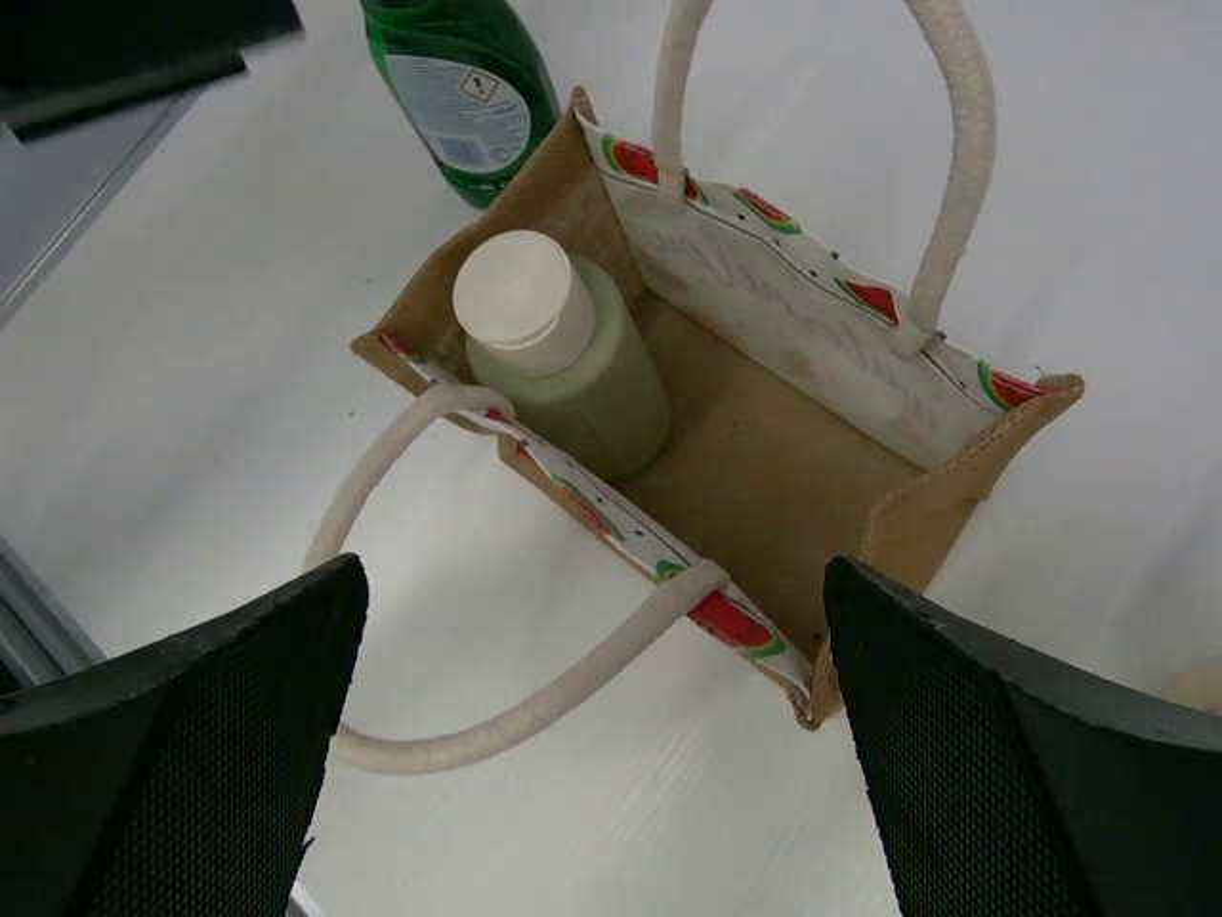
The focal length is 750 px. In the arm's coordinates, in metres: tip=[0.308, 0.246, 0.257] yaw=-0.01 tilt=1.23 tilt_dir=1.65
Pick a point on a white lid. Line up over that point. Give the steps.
White lid: pixel (524, 304)
Where the gripper would land: (658, 622)
Offset right in the image ~ -0.048 m
Offset up in the image ~ 0.117 m
Image right, in the arm's axes = (cos(yaw), sin(yaw)) = (cos(-0.01), sin(-0.01)) = (1.000, -0.010)
Image up, in the arm's axes = (-sin(yaw), cos(yaw)) = (0.010, 1.000)
Move = offset right * image right + offset up * image up = -0.048 * (1.000, -0.010) + 0.117 * (0.010, 1.000) = (-0.047, 0.117) m
New position = tip + move = (0.308, 0.246) + (-0.047, 0.117) = (0.261, 0.363) m
Length of the move = sqrt((-0.047)**2 + 0.117**2) = 0.126 m
Lined up already (within 0.02 m)? 0.126 >= 0.02, so no
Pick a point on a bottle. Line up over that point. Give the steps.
Bottle: pixel (554, 339)
Where the gripper would land: (658, 622)
Offset right in the image ~ -0.039 m
Offset up in the image ~ 0.108 m
Image right, in the arm's axes = (cos(yaw), sin(yaw)) = (cos(-0.01), sin(-0.01)) = (1.000, -0.010)
Image up, in the arm's axes = (-sin(yaw), cos(yaw)) = (0.010, 1.000)
Move = offset right * image right + offset up * image up = -0.039 * (1.000, -0.010) + 0.108 * (0.010, 1.000) = (-0.038, 0.108) m
New position = tip + move = (0.308, 0.246) + (-0.038, 0.108) = (0.270, 0.354) m
Length of the move = sqrt((-0.038)**2 + 0.108**2) = 0.114 m
Lined up already (within 0.02 m)? 0.114 >= 0.02, so no
